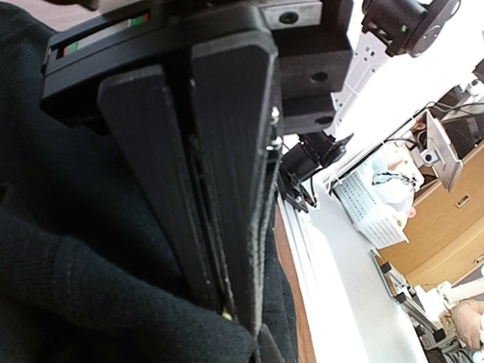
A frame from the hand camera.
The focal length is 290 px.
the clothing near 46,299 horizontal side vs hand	Left.
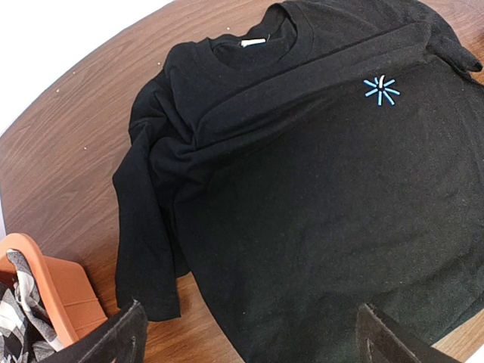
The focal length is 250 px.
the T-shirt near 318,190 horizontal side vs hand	Right.
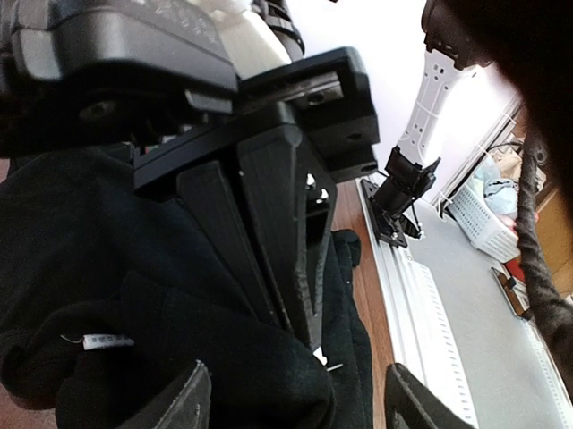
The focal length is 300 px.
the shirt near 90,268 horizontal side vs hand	Left.
